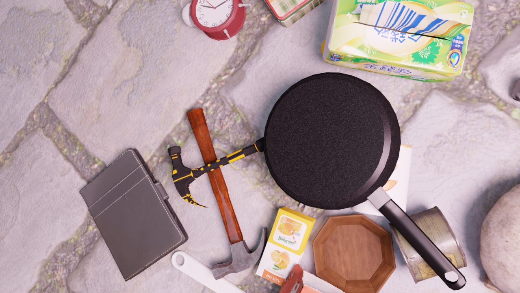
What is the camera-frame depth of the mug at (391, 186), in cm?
56.6
